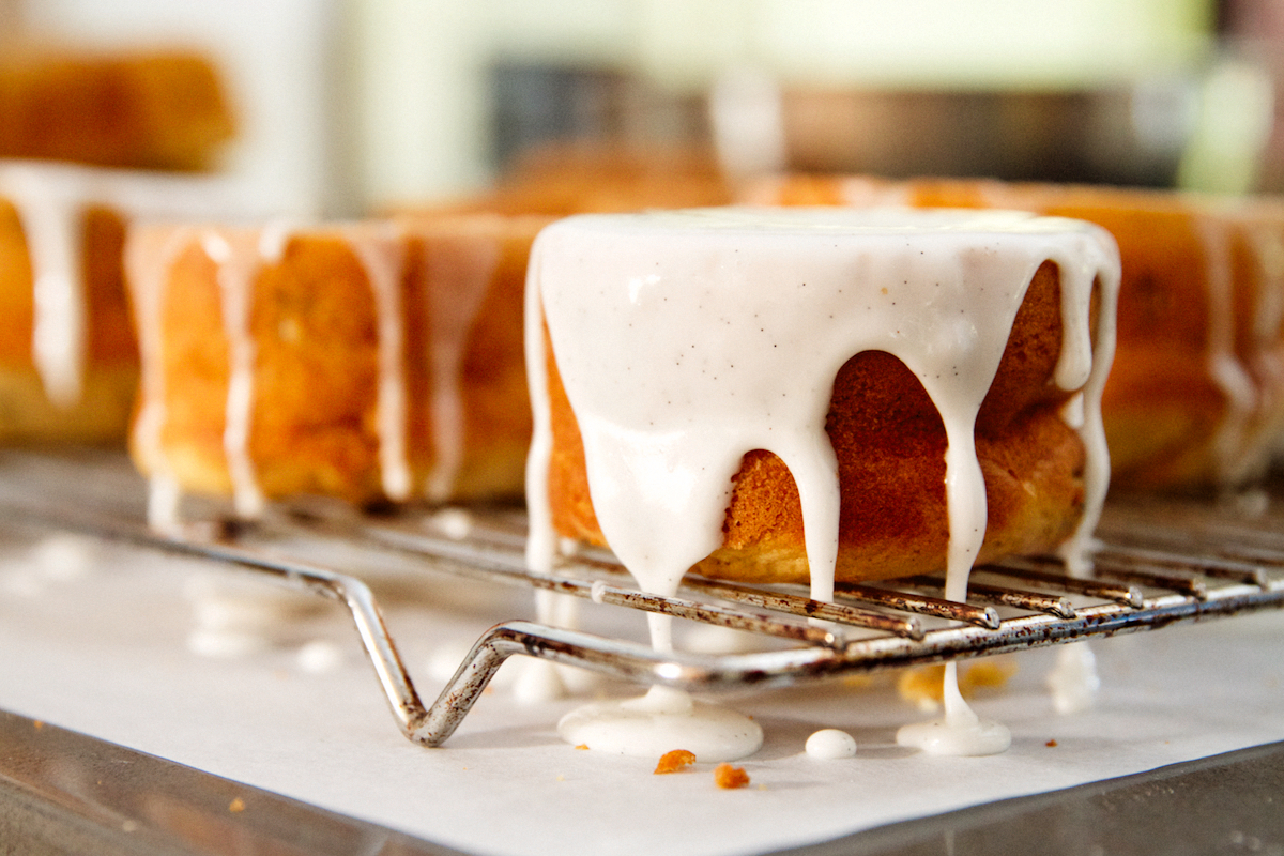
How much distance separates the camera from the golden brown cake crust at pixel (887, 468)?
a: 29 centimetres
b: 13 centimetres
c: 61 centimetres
a
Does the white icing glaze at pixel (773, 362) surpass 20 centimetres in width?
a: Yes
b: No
b
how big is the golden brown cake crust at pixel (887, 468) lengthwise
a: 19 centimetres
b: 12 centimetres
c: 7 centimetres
c
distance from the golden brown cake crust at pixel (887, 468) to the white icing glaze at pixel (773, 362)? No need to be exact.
2 centimetres
